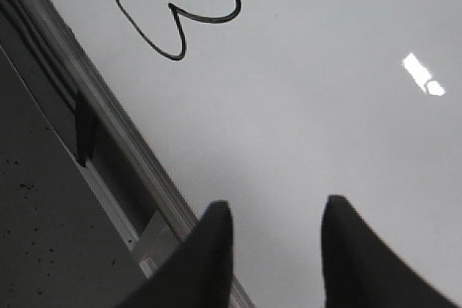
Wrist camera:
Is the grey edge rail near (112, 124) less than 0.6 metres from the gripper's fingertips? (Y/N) Y
